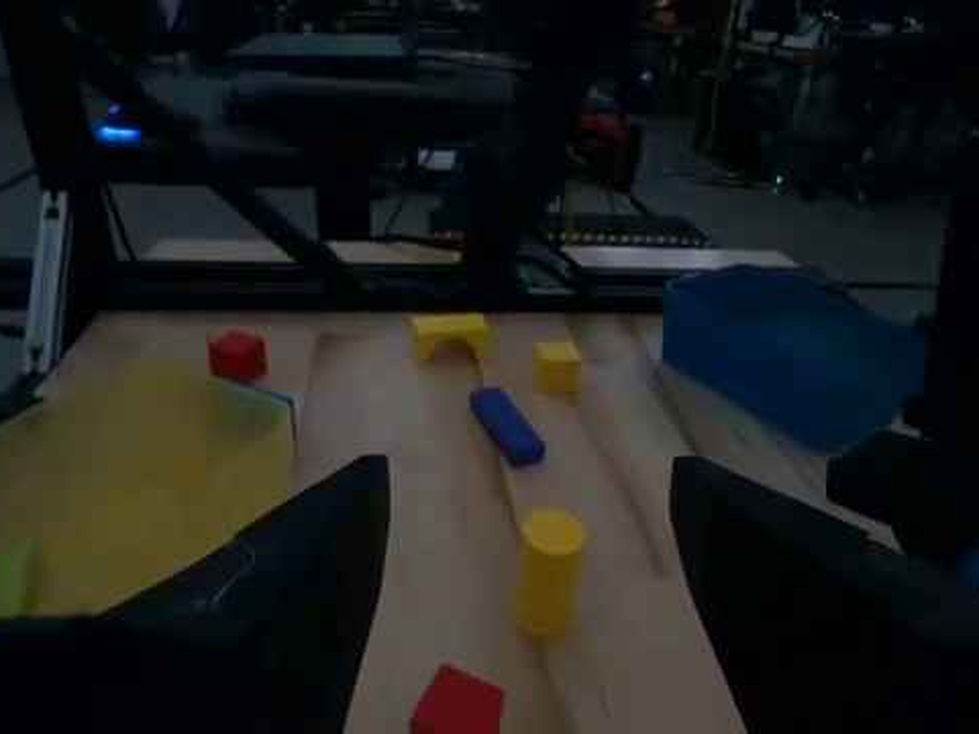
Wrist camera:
Query: If a detector's box for the yellow cylinder near (551,531) landed squarely on the red cube near (237,349), is the box displaced to the left or right of where it belongs?
A: right
B: left
Result: B
Query: To move the red cube near (237,349) onto the spot of the yellow cube near (555,353) by the shortest path, which way does it go in the image, right or left?
A: right
B: left
Result: A
Query: If the photo were a map with north at the top, would the red cube near (237,349) be south of the yellow cylinder near (551,531)?
A: no
B: yes
Result: A
Query: Should the photographer's focus distance for the yellow cylinder near (551,531) be set nearer or farther compared with that for the red cube near (237,349)?
A: nearer
B: farther
Result: A
